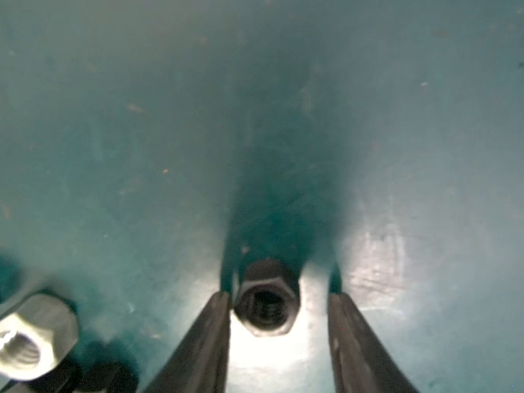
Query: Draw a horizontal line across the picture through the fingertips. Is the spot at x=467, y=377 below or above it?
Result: below
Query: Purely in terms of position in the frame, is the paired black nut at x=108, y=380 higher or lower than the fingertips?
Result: lower
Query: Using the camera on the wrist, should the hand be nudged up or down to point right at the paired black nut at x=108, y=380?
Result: down
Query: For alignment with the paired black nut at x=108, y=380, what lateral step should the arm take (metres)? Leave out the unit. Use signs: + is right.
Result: -0.061
